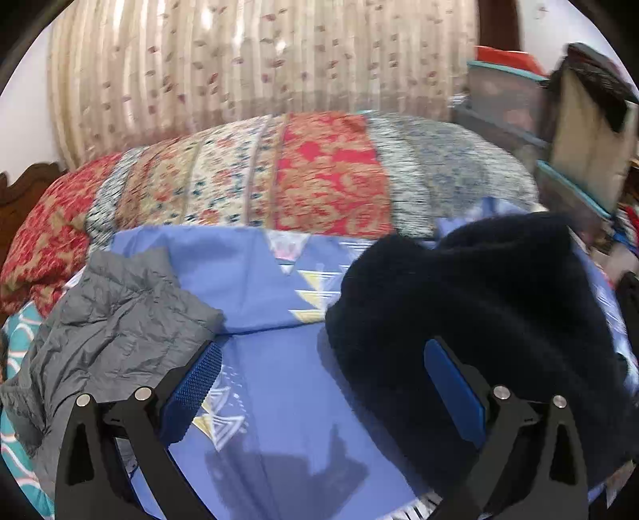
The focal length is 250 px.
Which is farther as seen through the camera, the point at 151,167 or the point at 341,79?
the point at 341,79

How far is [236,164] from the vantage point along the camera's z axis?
0.46 m

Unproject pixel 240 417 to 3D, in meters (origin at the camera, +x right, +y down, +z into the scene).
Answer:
(-0.108, 0.193, 0.281)

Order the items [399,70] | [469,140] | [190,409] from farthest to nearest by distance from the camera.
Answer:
[399,70] > [469,140] > [190,409]

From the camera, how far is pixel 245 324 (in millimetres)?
379

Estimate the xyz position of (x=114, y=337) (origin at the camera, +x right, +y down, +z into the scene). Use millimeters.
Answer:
(-307, 93, 262)

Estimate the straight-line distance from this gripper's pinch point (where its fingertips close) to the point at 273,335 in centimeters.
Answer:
26.7

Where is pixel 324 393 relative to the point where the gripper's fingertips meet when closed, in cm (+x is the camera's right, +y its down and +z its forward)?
(0.5, 13.0, 18.3)

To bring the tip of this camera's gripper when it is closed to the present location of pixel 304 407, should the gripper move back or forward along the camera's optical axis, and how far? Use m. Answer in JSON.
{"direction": "forward", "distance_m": 0.167}

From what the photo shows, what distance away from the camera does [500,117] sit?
0.76 m

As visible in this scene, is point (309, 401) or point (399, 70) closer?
point (309, 401)

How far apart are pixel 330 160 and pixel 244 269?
1.002ft

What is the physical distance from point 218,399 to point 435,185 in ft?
2.03

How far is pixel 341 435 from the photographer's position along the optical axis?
0.887 feet

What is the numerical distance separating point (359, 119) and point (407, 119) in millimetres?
163

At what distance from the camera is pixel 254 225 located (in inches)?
17.52

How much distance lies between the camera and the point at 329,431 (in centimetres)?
27.4

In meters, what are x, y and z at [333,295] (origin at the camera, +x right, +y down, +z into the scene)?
(0.022, 0.038, 0.425)

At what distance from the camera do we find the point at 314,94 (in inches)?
34.84

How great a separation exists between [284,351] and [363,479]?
0.22 m

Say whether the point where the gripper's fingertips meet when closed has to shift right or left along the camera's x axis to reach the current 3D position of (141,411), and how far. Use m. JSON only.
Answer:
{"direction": "left", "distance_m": 0.053}

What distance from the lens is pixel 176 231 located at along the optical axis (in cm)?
40.9

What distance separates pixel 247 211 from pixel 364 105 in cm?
91.5

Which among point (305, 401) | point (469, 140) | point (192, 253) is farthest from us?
point (469, 140)

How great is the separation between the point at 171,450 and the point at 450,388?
14.62 inches

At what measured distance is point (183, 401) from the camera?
0.227 ft

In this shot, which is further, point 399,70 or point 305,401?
point 399,70
